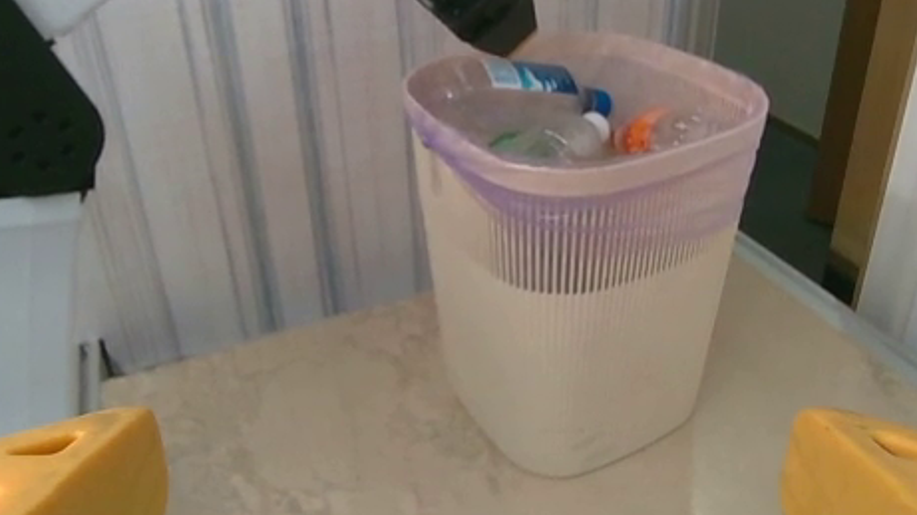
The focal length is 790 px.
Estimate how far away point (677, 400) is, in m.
0.67
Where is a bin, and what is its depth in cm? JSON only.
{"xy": [575, 275], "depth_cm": 53.9}
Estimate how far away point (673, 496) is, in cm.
62.9
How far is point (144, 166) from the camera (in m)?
0.77
